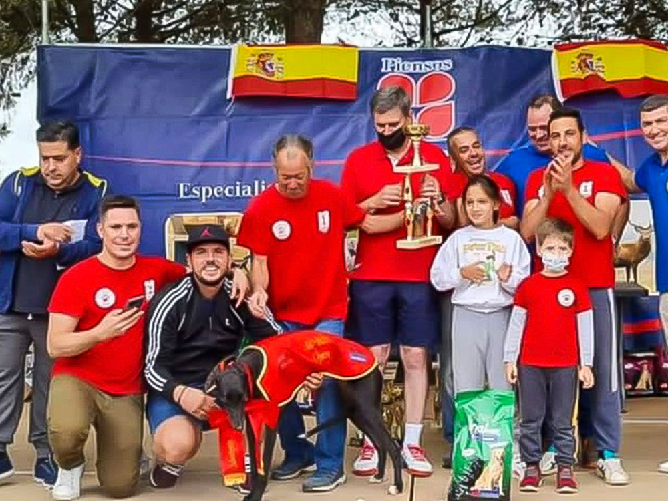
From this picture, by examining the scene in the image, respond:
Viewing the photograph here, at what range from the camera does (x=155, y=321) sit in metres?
4.39

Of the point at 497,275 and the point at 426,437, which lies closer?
the point at 497,275

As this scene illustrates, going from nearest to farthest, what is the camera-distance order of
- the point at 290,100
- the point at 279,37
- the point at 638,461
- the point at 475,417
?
the point at 475,417
the point at 638,461
the point at 290,100
the point at 279,37

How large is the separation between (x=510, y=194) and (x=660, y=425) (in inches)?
77.6

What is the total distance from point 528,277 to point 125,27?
203 inches

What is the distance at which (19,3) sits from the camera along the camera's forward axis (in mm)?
8256

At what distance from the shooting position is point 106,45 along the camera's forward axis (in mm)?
6449

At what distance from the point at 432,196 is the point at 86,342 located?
4.74ft

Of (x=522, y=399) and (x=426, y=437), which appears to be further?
(x=426, y=437)

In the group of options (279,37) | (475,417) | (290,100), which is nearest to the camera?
(475,417)

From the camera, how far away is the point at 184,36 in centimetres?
883

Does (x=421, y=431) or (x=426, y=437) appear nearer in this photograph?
(x=421, y=431)

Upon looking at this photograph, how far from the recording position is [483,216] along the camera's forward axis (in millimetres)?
4550

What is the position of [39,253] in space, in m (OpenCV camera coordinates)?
(-1.15, 0.01, 4.52)

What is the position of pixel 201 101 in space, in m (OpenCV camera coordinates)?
(-0.73, -0.83, 6.46)

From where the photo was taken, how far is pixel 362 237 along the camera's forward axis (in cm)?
475

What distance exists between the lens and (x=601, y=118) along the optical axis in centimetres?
657

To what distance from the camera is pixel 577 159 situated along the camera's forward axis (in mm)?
4594

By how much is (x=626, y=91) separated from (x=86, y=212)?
3244 millimetres

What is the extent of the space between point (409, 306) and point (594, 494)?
1010mm

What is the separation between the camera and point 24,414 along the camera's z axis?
6.44m

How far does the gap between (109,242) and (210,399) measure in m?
0.71

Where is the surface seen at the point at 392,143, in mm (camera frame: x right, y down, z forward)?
(231, -422, 4643)
